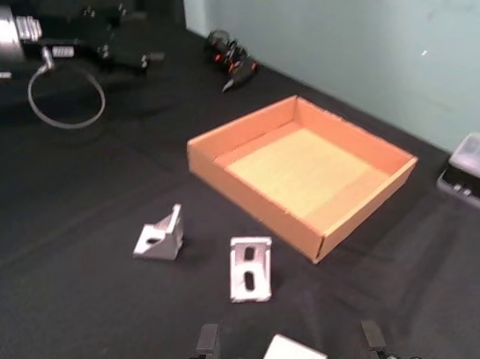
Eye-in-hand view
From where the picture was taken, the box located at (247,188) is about 0.366m away.
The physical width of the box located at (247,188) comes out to 0.206m.
